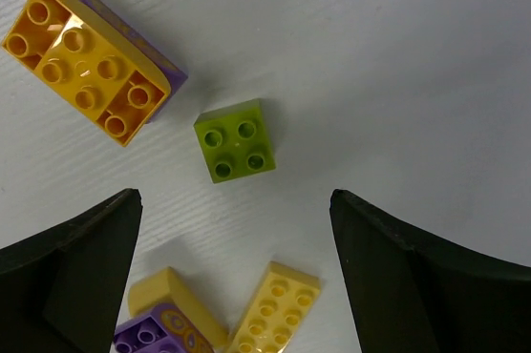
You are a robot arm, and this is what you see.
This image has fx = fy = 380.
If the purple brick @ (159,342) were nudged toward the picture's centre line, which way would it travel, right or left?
right
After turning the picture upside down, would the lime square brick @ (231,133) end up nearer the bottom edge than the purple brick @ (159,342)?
yes
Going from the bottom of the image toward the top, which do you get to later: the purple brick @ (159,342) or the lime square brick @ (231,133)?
the lime square brick
